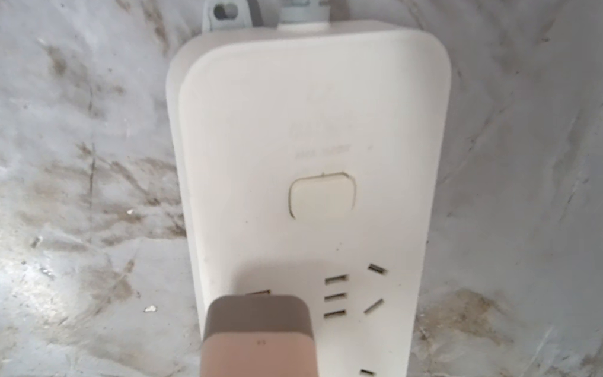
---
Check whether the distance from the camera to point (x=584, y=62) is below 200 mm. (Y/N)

Y

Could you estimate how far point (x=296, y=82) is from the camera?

102 mm

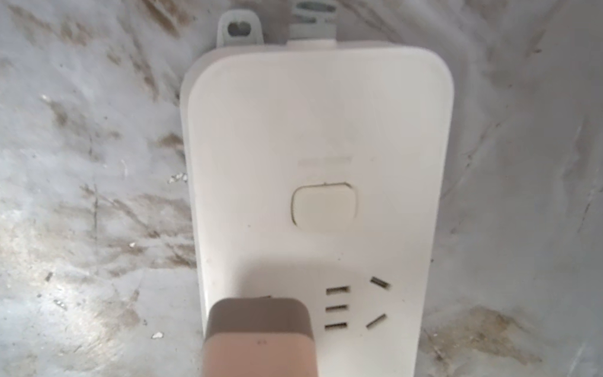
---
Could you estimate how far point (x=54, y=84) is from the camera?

114 mm

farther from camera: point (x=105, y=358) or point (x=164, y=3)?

Point (x=105, y=358)

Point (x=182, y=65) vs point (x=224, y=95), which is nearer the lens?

Point (x=224, y=95)

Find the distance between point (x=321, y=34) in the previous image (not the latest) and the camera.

106 mm

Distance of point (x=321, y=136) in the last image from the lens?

107 mm

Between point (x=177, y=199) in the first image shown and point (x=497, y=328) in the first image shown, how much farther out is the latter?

75 mm

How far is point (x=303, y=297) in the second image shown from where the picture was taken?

118 mm

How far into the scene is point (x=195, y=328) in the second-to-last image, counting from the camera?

146 mm

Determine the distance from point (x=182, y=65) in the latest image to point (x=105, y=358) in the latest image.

104 mm

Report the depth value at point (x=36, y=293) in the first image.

122 mm

